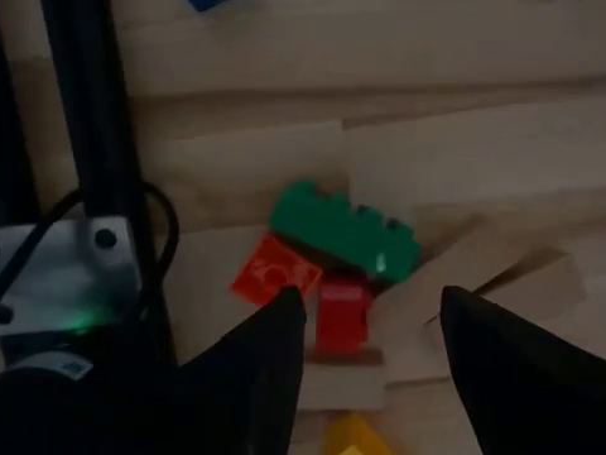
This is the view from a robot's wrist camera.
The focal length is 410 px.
In reality, the green brick at (370, 240) is 2 cm wide.
Measured along its longest side, the green brick at (370, 240) is about 6 cm.
